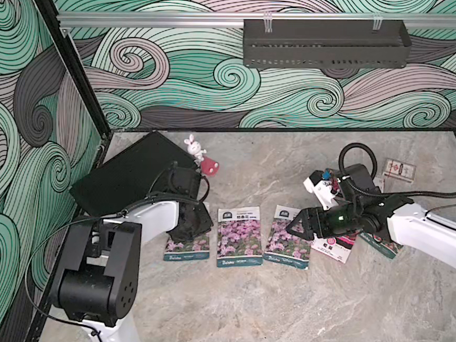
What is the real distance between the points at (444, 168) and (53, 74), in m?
1.13
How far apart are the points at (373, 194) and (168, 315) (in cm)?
53.0
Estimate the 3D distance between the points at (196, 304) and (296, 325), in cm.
23.3
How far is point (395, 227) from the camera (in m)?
0.63
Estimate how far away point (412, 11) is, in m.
0.97
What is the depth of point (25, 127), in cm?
87.9
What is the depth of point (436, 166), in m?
1.15
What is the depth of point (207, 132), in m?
1.24
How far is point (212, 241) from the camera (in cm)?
98.4
